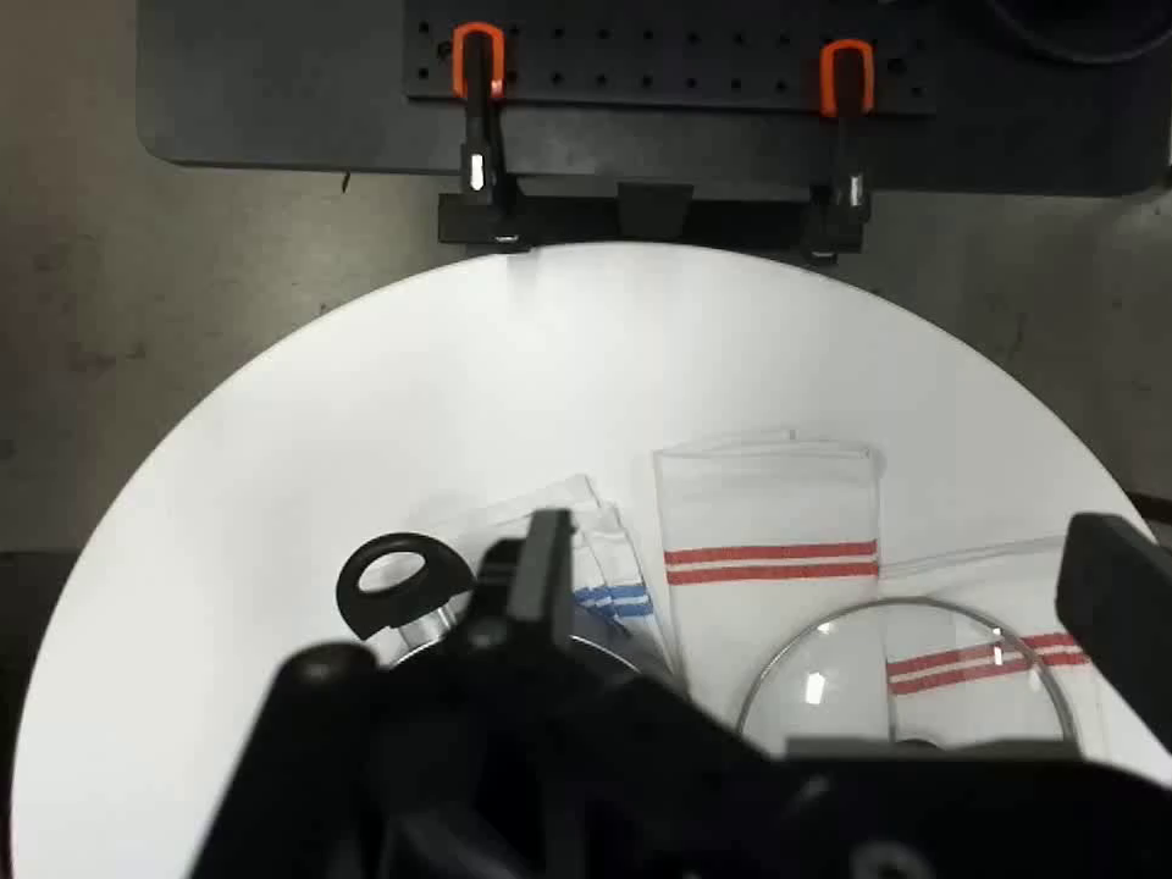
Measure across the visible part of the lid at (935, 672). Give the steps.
Physical span ~ 20.8 cm
Edges: (758, 677), (1049, 669)
Span in pixels = sqrt((1049 - 758)**2 + (677 - 669)**2) = 291 px
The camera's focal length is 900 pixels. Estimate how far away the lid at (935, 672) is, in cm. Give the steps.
Distance from the camera = focal length * physical span / span in pixels = 900 * 20.8 / 291 = 64.3 cm
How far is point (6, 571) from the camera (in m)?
1.41
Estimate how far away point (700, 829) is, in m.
0.08
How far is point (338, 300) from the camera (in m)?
1.37
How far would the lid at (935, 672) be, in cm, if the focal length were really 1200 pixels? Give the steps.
Distance from the camera = focal length * physical span / span in pixels = 1200 * 20.8 / 291 = 85.8 cm
